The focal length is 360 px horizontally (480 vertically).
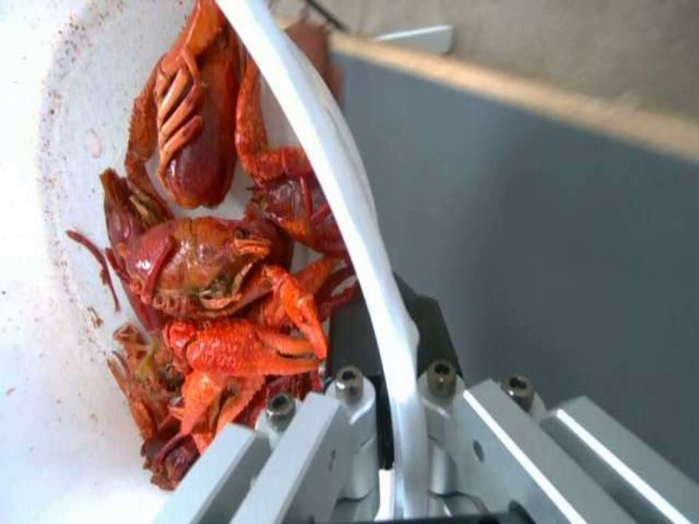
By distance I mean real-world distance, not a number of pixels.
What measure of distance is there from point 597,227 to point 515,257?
0.06 meters

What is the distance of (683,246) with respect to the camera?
8.18 inches

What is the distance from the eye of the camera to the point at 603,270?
241mm

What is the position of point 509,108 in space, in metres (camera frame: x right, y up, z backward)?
(0.119, 0.086, -0.266)

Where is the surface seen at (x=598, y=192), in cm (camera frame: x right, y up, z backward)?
(16.4, 3.4, -23.3)

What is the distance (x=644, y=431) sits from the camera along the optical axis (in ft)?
0.80

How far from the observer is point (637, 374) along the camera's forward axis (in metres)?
0.24

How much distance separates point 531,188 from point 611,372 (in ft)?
0.37

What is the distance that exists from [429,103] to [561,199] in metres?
0.12

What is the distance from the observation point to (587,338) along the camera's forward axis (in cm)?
25.7

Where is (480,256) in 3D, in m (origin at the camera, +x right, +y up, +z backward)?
(0.113, 0.003, -0.309)

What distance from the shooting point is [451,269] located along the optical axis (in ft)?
1.10

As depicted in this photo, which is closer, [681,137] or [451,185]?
[681,137]

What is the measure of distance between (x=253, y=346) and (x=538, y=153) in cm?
22.5

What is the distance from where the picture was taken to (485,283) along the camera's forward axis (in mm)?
311

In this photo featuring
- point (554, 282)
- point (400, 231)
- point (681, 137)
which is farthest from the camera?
point (400, 231)

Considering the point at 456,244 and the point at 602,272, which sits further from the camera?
the point at 456,244

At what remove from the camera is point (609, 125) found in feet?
0.74

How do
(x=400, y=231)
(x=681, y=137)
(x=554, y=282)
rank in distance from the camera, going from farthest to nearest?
(x=400, y=231), (x=554, y=282), (x=681, y=137)

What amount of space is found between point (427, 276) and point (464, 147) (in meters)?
0.10

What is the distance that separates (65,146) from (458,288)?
0.30 meters

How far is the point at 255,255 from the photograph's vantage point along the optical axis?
5.47 inches

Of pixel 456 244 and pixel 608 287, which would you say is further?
pixel 456 244
